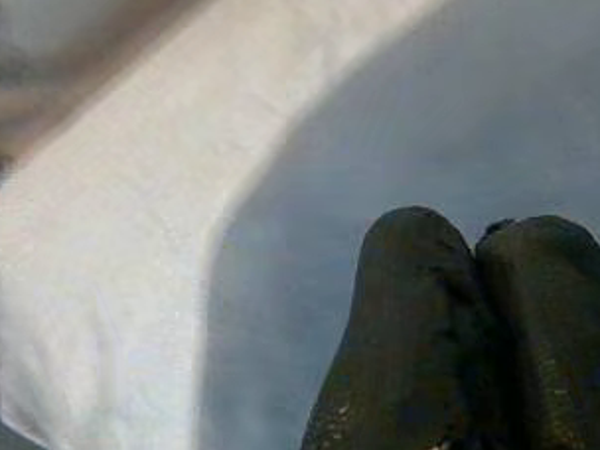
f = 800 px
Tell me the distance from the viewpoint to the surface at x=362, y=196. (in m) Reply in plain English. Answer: The camera sees the surface at x=362, y=196 at a depth of 0.248 metres.
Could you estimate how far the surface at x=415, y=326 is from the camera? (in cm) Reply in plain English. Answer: Seen from the camera, the surface at x=415, y=326 lies at a depth of 7.0 centimetres.
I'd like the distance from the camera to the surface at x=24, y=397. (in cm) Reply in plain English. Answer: In camera coordinates, the surface at x=24, y=397 has a depth of 70.6 centimetres.
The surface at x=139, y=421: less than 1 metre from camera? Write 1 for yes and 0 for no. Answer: 1
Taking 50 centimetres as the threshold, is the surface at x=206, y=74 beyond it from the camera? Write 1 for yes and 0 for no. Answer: 1
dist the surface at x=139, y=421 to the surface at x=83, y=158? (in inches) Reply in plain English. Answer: The direct distance between the surface at x=139, y=421 and the surface at x=83, y=158 works out to 19.4 inches.
